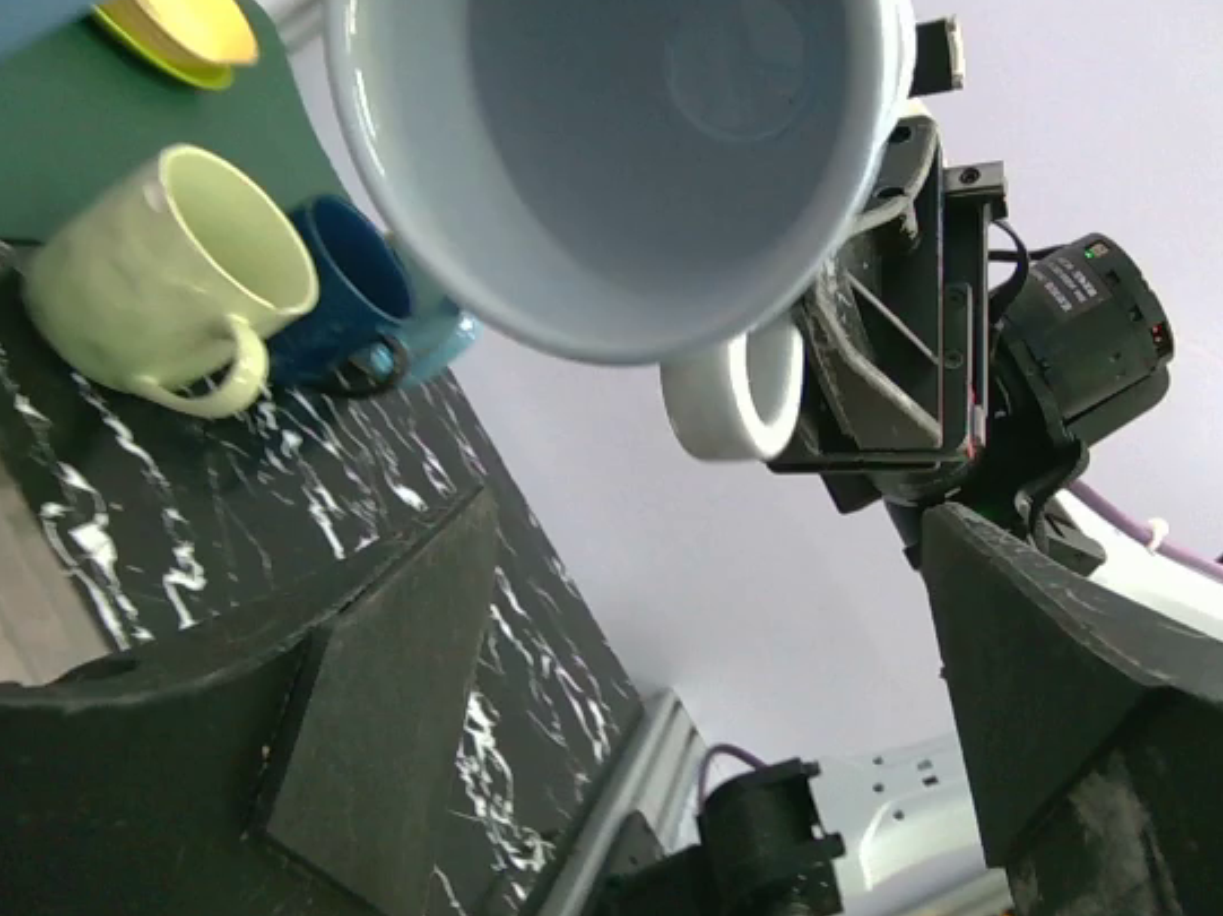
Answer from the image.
Distance to the camera of the cream ceramic mug at (163,288), compared with the pale grey ceramic mug at (620,75): farther.
Since the pale grey ceramic mug at (620,75) won't move, the cream ceramic mug at (163,288) must go to the right in the image to meet it.
The way the pale grey ceramic mug at (620,75) must go, vertically in the frame, to land at the handle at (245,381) is down.
To place the handle at the pale grey ceramic mug at (620,75), the robot would have to move it horizontally to the right in the image.
